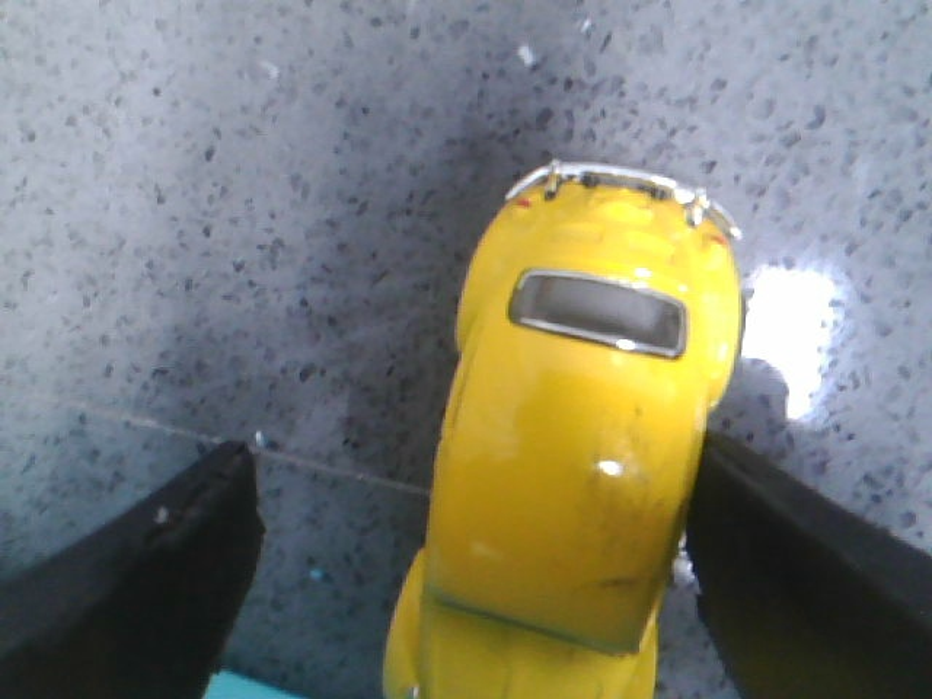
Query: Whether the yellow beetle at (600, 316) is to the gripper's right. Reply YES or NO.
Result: YES
